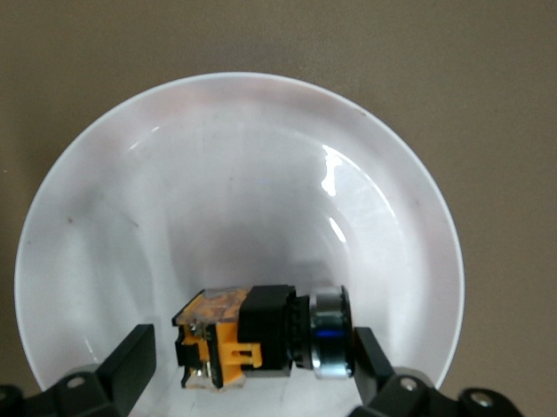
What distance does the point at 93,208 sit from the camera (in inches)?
5.87

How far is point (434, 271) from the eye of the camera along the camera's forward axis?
15.1cm

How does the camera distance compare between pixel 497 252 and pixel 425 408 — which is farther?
pixel 497 252

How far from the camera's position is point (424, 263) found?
0.153m

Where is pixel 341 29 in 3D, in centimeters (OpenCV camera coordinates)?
(2.8, -7.9, 15.1)

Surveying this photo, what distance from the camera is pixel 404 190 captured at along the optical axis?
0.149 meters

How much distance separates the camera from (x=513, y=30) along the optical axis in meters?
0.152

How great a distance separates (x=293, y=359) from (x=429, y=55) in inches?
5.61

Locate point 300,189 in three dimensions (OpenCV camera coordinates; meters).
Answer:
(0.010, -0.008, 0.154)

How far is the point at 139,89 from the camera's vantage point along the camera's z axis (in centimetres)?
15.3

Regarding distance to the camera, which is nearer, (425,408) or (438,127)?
(425,408)

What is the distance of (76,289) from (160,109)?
89 mm

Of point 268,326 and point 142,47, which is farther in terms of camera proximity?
point 142,47

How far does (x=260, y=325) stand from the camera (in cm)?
12.5

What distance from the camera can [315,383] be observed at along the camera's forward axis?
0.536 ft

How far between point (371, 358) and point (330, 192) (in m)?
0.070

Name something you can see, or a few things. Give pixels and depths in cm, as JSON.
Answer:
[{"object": "orange switch", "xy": [261, 337], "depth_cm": 12.4}]

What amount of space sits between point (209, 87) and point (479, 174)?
0.128 metres
